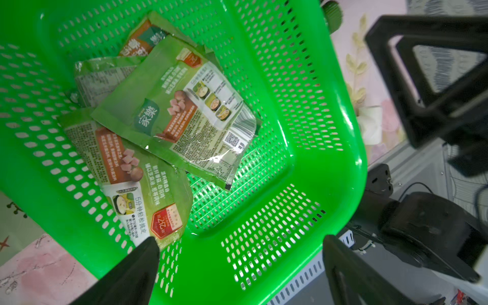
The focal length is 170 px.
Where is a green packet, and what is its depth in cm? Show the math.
Location: (177, 109)
Edge pixels: (158, 156), (210, 61)
Apparent span = sqrt((210 - 158)^2 + (156 - 61)^2) = 108 px
Actual span: about 11.6 cm
Depth = focal length * actual span / apparent span = 170 * 11.6 / 108 = 18.3 cm
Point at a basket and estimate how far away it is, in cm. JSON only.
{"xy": [258, 229], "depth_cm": 23.2}
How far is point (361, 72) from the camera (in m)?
0.312
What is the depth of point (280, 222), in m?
0.227
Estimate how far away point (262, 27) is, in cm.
19.8
